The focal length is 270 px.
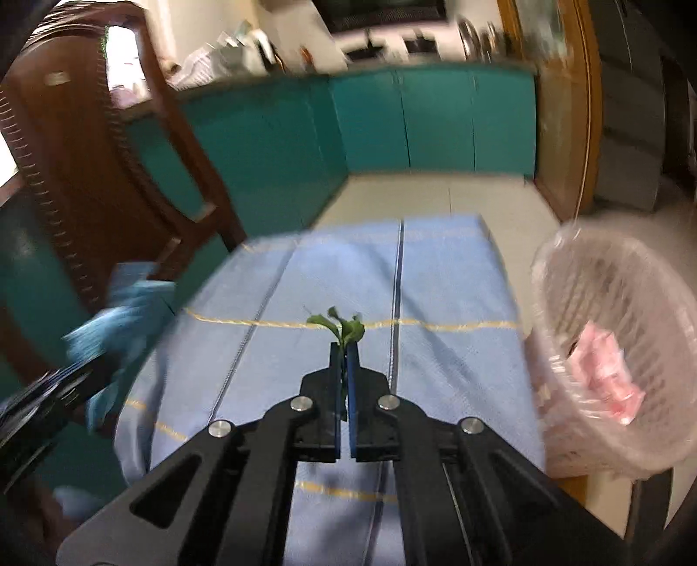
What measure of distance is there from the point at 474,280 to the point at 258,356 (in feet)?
0.78

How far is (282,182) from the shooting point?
41.31 inches

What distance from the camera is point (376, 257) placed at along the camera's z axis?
0.33 meters

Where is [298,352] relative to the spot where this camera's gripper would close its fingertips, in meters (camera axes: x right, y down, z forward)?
(-0.045, 0.027, 0.113)

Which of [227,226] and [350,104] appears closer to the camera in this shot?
[227,226]

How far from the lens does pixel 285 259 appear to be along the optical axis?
373mm

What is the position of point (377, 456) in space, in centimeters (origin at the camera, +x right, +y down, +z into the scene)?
(0.9, 4.8, 6.4)

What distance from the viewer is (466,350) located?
0.21 meters

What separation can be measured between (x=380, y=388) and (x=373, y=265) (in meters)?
0.24

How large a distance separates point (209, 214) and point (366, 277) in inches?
10.65

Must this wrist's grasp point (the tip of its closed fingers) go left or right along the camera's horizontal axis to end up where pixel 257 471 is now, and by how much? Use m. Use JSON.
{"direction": "left", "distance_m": 0.022}

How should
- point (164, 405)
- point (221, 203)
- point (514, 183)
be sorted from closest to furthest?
point (164, 405) → point (221, 203) → point (514, 183)

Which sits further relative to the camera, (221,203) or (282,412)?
(221,203)

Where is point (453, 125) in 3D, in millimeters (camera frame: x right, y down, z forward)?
(670, -993, 1356)

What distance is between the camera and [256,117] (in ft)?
2.68

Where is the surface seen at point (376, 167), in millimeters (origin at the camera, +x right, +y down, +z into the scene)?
(212, -805, 1709)

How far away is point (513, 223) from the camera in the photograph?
1109 millimetres

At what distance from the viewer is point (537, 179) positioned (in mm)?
1310

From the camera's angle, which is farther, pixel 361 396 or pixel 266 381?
pixel 266 381

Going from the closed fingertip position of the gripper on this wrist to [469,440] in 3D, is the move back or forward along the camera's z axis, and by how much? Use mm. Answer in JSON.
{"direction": "back", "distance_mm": 71}

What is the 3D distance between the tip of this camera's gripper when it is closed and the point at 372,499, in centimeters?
10.9

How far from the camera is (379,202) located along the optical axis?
1450 mm

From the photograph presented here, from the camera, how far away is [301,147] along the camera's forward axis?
45.97 inches

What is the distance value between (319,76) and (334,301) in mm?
1576

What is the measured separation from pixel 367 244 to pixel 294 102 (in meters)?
1.10

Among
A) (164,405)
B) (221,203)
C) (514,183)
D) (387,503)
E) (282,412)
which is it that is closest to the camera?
(282,412)

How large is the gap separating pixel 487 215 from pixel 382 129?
2.844ft
